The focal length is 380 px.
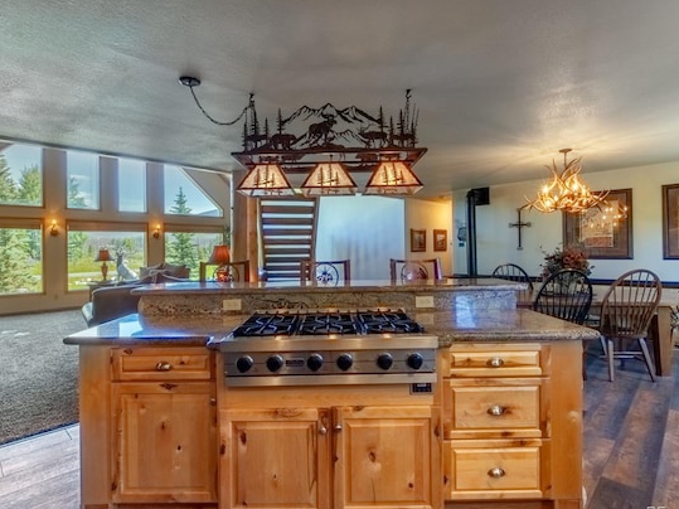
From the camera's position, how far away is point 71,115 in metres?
3.00

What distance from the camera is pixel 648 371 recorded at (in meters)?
3.91

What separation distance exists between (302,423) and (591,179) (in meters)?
6.00

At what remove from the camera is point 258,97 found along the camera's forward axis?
2759mm

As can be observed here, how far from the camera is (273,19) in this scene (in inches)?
71.7

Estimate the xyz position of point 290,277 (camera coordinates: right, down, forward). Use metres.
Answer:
(-0.93, 0.44, 7.20)

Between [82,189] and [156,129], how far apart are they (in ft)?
21.6

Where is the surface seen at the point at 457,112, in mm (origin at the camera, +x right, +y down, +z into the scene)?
(955, -1149, 3159)

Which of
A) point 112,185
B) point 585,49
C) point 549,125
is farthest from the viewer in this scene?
point 112,185

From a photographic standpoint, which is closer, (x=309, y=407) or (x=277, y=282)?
(x=309, y=407)

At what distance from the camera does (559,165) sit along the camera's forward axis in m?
5.20

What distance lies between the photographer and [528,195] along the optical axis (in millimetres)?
6363

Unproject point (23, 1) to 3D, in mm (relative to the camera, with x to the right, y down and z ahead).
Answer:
(-1398, -1115, 1645)

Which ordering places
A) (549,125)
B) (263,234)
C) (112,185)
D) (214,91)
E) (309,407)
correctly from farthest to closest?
(112,185)
(263,234)
(549,125)
(214,91)
(309,407)

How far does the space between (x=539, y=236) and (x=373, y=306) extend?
196 inches

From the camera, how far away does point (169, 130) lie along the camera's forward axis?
3.46 m

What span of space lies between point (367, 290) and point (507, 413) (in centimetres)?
98

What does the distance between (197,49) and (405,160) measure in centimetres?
141

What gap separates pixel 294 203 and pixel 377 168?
4692 millimetres

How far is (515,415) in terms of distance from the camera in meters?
1.81

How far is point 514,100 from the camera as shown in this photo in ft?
9.56

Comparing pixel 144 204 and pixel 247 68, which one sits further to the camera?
pixel 144 204

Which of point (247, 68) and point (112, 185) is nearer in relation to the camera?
point (247, 68)
